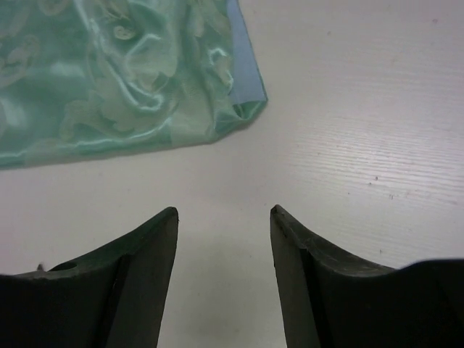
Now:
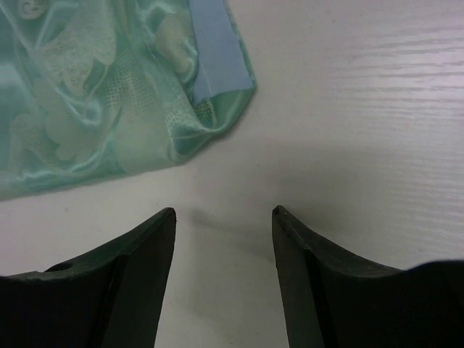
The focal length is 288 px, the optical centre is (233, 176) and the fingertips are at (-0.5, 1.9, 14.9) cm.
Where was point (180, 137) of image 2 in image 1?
[221, 121]
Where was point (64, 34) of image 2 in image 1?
[147, 53]
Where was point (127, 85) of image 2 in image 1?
[182, 90]
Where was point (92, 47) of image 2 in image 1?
[161, 64]
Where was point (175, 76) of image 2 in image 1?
[223, 87]
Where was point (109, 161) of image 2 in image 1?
[163, 134]
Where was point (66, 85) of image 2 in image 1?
[139, 82]
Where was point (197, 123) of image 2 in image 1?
[235, 113]
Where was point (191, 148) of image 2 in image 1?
[224, 130]
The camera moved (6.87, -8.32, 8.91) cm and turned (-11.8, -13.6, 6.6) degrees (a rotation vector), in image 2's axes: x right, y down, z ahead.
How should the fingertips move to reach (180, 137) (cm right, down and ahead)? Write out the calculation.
Match in image 1: (221, 121)
Lens distortion: small
Corrected for the turn = (221, 121) rotated by (11.8, 13.6, -6.6) degrees = (281, 52)
Shift in x = 281 - 180 = 101 px
Pixels from centre = 281 - 233 = 48 px
Depth = (focal length * move right - pixels from centre * move ahead) / shift = (288 * 6.87 - 48 * 8.91) / 101 = (1978.56 - 427.68) / 101 = 1550.88 / 101 = 15.4 cm
Right of the camera = (x - centre x) * depth / focal length = (180 - 233) * 15.4 / 288 = -2.8 cm
Down from the camera = (y - centre y) * depth / focal length = (137 - 176) * 15.4 / 288 = -2.1 cm
Offset = (right, down, depth) - fingertips = (-2.8, -2.1, 15.4) - (-0.5, 1.9, 14.9) = (-2.3, -4.0, 0.5) cm
If I closed now, would that point be between the fingertips? no
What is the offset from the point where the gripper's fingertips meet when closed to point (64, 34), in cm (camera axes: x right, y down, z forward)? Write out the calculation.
Match in image 1: (147, 53)
Lens distortion: small
Corrected for the turn = (147, 53) rotated by (11.8, 13.6, -6.6) degrees = (195, -8)
Shift in x = 195 - 64 = 131 px
Pixels from centre = 195 - 233 = -38 px
Depth = (focal length * move right - pixels from centre * move ahead) / shift = (288 * 6.87 - (-38) * 8.91) / 131 = (1978.56 - (-338.58)) / 131 = 2317.14 / 131 = 17.7 cm
Right of the camera ~ -10.5 cm
Down from the camera ~ -8.9 cm
Offset = (right, down, depth) - fingertips = (-10.5, -8.9, 17.7) - (-0.5, 1.9, 14.9) = (-10.0, -10.8, 2.8) cm
If I closed now, would that point be between the fingertips? no
